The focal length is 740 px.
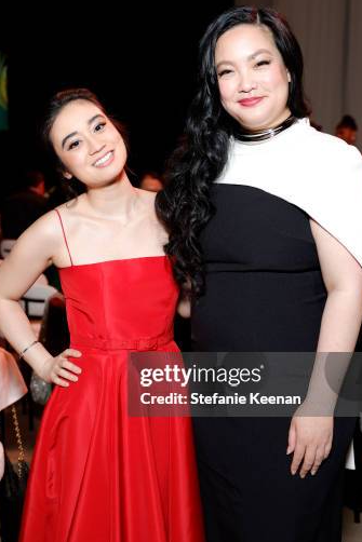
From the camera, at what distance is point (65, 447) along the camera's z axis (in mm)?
1891

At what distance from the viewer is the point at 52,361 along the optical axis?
199 cm

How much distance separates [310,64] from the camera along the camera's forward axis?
9048 millimetres

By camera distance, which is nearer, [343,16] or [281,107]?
[281,107]

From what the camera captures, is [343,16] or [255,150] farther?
[343,16]

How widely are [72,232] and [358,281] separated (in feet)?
2.47

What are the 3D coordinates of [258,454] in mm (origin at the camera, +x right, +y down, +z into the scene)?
(187, 440, 1781)

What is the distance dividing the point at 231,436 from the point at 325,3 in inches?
312

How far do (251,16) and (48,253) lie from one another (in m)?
0.78

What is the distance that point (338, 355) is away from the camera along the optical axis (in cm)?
160

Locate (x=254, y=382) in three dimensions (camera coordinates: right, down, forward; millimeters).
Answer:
(178, 270, 1793)

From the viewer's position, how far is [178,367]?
1952 millimetres

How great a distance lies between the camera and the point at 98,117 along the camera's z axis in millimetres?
1901

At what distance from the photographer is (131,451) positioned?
186 cm

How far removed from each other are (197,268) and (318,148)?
397 mm

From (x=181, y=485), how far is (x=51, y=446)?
35cm

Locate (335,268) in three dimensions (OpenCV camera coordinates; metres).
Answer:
(0.33, -0.01, 1.58)

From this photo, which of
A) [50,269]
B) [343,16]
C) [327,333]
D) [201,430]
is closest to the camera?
[327,333]

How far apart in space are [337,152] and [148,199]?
0.61 metres

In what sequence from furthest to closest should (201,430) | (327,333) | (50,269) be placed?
(50,269), (201,430), (327,333)

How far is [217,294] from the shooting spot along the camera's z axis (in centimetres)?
176

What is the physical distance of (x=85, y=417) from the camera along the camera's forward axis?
1883 mm

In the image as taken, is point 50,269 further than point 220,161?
Yes
